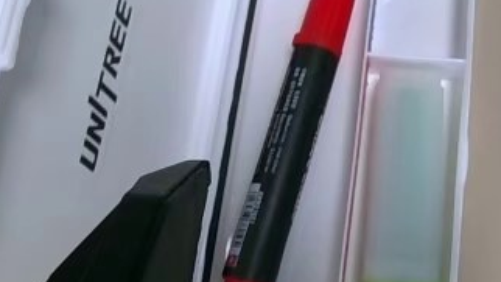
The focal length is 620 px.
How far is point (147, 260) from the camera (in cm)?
8.9
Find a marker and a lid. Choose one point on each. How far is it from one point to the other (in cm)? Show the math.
Marker: at (254, 259), depth ~ 20.4 cm
Lid: at (95, 89), depth ~ 17.8 cm
Gap across the image ~ 6.8 cm
Depth gap = 20.4 - 17.8 = 2.6 cm
Distance = sqrt(gap across the image**2 + depth gap**2) = sqrt(6.8**2 + 2.6**2) = 7.3 cm
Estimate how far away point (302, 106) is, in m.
0.219
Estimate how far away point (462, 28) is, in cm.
23.4
